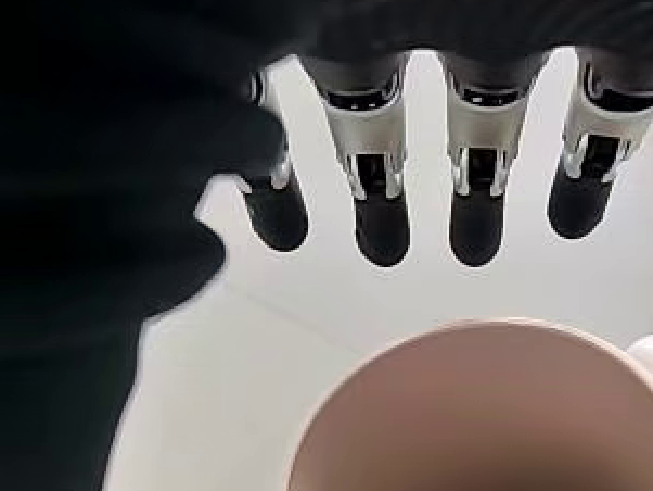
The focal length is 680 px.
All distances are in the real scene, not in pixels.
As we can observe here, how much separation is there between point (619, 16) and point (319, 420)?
0.125 metres

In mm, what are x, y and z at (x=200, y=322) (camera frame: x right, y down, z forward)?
(-194, 125, 1100)

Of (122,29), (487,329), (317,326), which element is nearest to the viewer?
(122,29)

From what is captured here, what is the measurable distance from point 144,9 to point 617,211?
71.3 centimetres

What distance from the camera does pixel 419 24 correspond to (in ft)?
0.280

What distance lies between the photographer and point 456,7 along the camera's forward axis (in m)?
0.081

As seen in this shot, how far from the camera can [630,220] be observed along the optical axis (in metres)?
0.687

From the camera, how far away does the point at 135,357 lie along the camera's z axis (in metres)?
0.067

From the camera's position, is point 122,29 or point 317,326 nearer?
point 122,29

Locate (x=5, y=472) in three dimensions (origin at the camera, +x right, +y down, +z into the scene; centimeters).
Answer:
(-2.6, 1.8, 5.7)

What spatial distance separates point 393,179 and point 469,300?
69.6 centimetres

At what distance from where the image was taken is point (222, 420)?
1.182m

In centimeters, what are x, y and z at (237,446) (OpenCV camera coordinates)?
(-15.6, 35.1, 118.7)

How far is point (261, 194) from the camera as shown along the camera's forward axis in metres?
0.160

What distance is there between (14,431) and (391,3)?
0.057 m

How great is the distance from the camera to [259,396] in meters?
1.105

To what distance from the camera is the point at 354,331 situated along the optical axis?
0.958m

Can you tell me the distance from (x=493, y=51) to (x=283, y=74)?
79.0 cm

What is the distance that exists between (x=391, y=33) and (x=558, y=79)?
2.127 feet

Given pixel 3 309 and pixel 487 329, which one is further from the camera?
pixel 487 329

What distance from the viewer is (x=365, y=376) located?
0.181 m

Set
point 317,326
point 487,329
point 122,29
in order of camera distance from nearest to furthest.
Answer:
point 122,29
point 487,329
point 317,326
